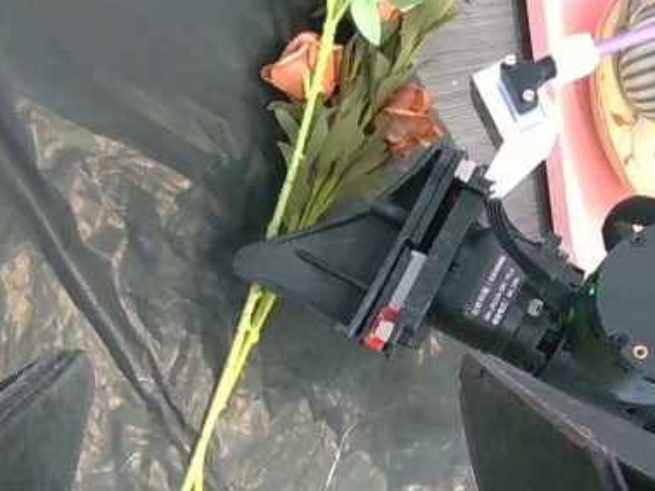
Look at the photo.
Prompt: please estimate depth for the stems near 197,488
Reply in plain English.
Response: The camera sees the stems near 197,488 at a depth of 14.0 inches.

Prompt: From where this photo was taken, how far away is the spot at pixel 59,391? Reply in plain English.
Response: Along the camera's viewing axis, the spot at pixel 59,391 is 4.9 inches out.

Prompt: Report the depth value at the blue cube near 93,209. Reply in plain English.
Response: The camera can't see the blue cube from here.

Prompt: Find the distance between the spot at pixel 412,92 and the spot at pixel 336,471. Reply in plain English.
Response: The real-world distance between the spot at pixel 412,92 and the spot at pixel 336,471 is approximately 9.2 inches.

